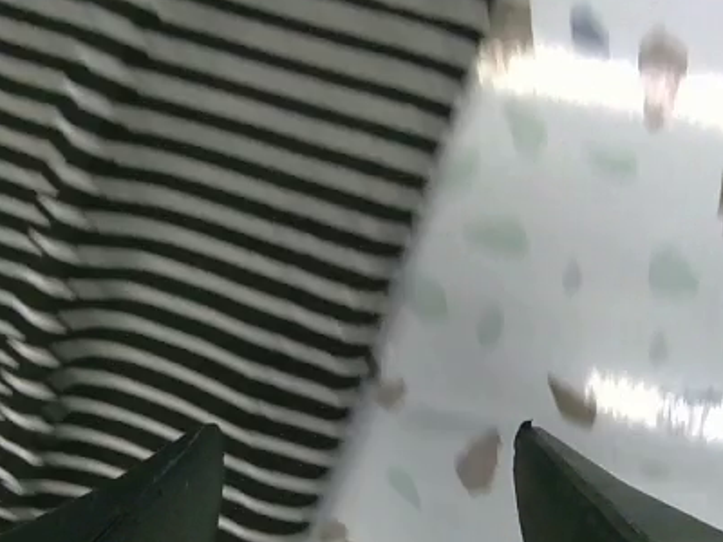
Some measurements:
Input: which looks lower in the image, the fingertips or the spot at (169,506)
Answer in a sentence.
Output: In the image, the spot at (169,506) appears lower than the fingertips.
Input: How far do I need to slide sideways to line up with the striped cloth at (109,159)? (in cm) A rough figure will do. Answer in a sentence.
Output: Seen from the wrist camera, the striped cloth at (109,159) is offset from the fingertips by 7 centimeters left.
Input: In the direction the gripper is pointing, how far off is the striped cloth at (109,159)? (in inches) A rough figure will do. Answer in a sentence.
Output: Along the tool axis, the striped cloth at (109,159) sits beyond the tool tip by 4 inches.
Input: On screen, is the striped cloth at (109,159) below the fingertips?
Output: No.
